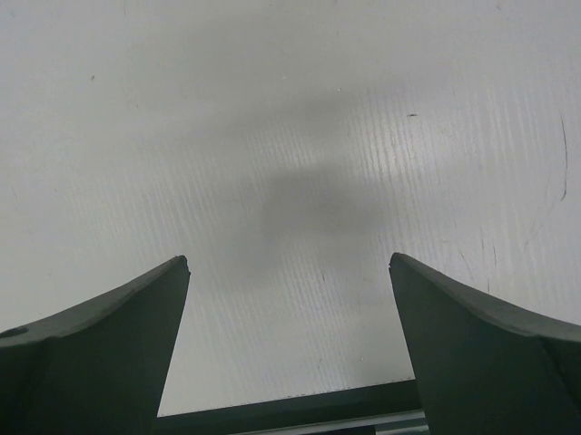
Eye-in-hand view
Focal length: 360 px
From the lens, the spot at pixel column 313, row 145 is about 22.8 centimeters away.
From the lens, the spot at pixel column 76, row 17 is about 22.9 centimeters away.
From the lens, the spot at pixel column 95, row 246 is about 25.8 centimeters away.
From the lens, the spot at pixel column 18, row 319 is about 27.7 centimeters away.
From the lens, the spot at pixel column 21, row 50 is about 23.7 centimeters away.
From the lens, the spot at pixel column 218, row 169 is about 23.8 centimeters away.
